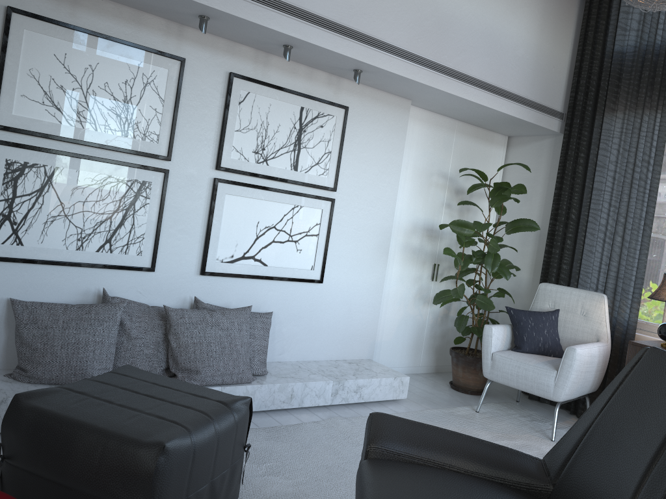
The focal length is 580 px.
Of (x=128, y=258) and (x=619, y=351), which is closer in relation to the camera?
(x=128, y=258)

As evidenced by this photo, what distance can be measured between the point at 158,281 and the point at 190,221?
34 centimetres

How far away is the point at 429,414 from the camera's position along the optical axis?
331 cm

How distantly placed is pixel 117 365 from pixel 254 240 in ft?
3.19

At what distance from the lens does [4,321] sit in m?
2.56

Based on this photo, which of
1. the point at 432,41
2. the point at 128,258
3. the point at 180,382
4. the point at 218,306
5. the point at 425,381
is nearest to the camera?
the point at 180,382

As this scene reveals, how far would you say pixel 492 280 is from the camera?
13.5 feet

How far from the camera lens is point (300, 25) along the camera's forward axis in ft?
9.31

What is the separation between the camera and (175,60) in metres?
2.87

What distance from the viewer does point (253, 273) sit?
127 inches

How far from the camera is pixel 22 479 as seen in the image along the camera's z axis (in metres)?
1.66

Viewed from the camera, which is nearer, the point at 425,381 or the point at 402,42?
the point at 402,42

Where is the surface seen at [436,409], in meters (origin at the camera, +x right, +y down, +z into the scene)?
(0.61, 1.09, 3.41)

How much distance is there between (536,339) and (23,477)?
9.19 ft

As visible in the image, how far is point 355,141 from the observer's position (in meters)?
3.58

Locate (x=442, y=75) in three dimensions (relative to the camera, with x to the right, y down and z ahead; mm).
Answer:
(650, -899, 3419)

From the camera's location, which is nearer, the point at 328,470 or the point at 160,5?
the point at 328,470

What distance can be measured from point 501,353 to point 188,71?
239cm

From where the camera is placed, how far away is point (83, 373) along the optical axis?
8.15 feet

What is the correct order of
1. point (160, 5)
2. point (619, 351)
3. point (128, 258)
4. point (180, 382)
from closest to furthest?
point (180, 382) < point (160, 5) < point (128, 258) < point (619, 351)

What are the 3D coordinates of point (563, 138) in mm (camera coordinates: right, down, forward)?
(1622, -617, 4054)

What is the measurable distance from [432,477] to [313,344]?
1994 millimetres

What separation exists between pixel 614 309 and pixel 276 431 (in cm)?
227
